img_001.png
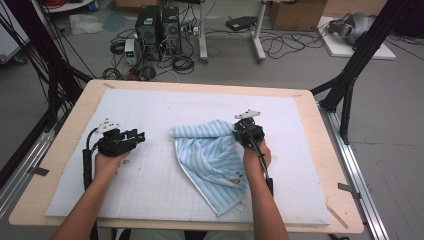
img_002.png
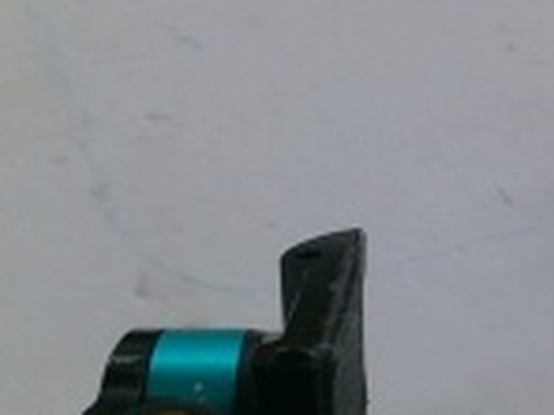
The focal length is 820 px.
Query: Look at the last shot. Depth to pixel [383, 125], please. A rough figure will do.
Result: 8 inches
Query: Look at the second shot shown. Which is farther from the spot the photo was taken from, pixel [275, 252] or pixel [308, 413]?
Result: pixel [275, 252]
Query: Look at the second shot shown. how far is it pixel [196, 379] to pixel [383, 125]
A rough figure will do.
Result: 6 inches
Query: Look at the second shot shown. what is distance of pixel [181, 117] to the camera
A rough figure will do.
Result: 8 inches
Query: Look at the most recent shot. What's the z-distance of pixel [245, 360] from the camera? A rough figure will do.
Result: 3 inches
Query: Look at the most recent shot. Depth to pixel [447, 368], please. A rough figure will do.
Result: 6 inches
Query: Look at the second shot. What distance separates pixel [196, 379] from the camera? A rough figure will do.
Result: 3 inches
